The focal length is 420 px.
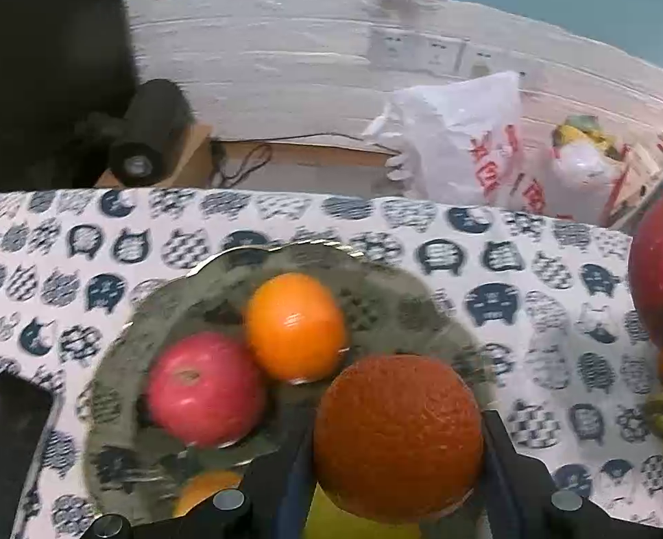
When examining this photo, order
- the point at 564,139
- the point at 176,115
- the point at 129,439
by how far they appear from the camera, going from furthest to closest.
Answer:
the point at 176,115
the point at 564,139
the point at 129,439

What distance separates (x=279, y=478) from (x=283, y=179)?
2.851 ft

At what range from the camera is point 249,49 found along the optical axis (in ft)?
2.436

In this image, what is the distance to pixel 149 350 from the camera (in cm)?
26.1

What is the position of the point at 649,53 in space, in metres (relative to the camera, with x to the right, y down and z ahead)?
(0.611, -0.465, 0.585)

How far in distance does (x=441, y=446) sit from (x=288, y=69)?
828 millimetres

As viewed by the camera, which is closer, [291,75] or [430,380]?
[430,380]

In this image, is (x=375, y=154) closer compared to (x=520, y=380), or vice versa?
(x=520, y=380)

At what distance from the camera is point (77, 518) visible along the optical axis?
211 millimetres

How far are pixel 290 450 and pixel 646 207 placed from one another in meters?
0.984

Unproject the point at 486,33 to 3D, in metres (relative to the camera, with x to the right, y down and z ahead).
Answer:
(0.267, -0.449, 0.657)

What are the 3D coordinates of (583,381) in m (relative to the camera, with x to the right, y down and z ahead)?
(0.183, 0.080, 0.259)

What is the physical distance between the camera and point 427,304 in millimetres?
250

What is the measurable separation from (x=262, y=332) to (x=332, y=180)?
0.715 m

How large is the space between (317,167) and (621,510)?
2.825 ft

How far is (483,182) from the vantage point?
2.332 ft

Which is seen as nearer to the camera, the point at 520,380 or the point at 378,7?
the point at 520,380

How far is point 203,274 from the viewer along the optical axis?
0.934ft

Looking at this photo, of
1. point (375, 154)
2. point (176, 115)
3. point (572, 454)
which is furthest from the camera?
point (375, 154)

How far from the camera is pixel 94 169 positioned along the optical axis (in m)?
0.721

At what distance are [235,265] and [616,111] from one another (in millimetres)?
862

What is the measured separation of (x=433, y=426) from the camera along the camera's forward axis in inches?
3.51

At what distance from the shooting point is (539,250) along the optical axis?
32.0cm
